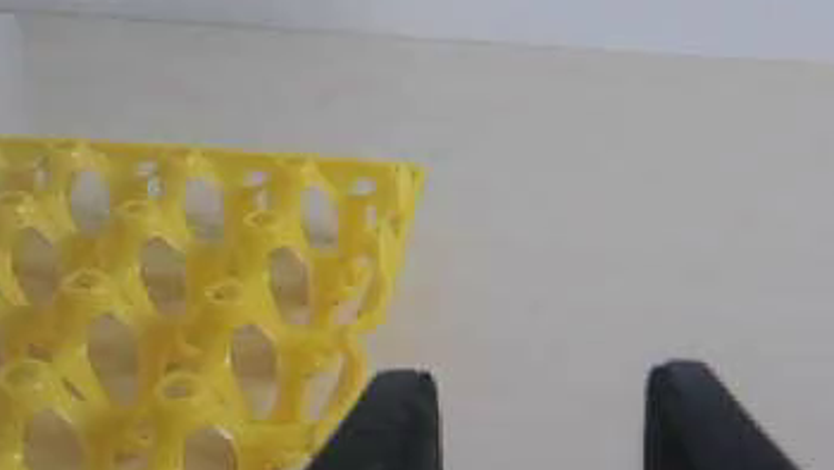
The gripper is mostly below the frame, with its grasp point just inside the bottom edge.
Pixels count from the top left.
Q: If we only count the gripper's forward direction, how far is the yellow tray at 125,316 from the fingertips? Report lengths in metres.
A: 0.250
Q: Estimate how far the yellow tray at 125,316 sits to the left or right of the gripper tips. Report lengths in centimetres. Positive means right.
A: -13.3
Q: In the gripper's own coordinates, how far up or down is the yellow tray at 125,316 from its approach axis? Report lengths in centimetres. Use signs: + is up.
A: -12.4
